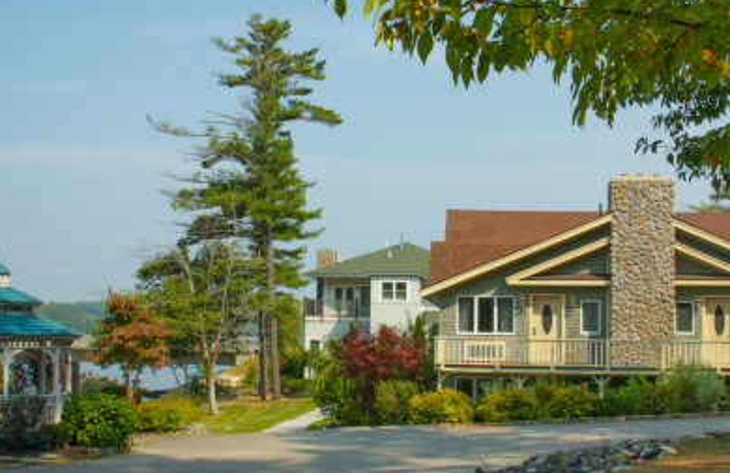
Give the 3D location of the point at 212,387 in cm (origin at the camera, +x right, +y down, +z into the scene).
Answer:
(-576, 575, 3683)

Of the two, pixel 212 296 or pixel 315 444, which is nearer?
pixel 315 444

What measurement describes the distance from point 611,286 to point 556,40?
27229mm

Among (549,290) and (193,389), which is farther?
(193,389)

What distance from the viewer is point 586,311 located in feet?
103

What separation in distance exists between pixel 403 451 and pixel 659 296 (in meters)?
14.4

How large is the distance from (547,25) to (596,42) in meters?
0.27

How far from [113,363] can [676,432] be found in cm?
1757

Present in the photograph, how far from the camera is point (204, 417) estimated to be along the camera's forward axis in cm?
3430

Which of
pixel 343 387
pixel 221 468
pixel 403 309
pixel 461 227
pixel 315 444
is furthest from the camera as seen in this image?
pixel 403 309

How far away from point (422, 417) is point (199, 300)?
1482cm

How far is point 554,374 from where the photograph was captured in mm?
29787

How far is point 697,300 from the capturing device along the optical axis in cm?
3088

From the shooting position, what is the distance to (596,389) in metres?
29.8

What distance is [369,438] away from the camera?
68.8ft

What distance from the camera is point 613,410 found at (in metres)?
25.0

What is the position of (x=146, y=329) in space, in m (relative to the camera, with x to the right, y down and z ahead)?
(-6.39, 2.75, 28.57)

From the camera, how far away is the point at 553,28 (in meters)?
3.88

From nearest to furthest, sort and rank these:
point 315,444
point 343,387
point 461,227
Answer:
point 315,444 < point 343,387 < point 461,227

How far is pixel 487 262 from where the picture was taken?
32321 mm

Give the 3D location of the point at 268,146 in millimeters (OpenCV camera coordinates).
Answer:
(-4463, -4195, 44955)

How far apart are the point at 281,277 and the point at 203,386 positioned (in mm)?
6445

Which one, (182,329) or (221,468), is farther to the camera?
(182,329)
